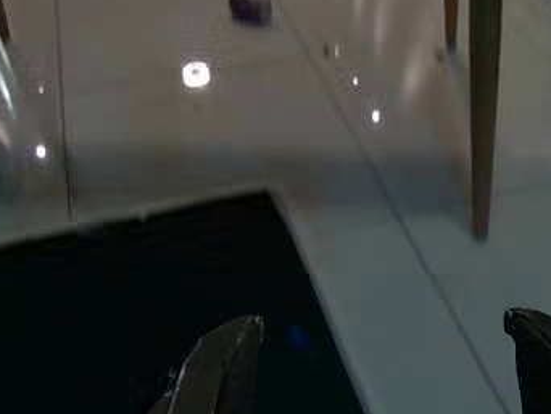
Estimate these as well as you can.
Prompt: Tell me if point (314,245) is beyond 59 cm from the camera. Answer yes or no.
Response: yes

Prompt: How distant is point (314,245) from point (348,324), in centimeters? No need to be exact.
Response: 16 cm

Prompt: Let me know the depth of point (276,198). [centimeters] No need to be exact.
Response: 112 cm

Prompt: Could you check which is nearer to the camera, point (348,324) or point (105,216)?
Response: point (348,324)

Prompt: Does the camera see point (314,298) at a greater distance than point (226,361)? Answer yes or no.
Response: yes

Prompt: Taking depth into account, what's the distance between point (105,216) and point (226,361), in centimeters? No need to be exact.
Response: 106 cm

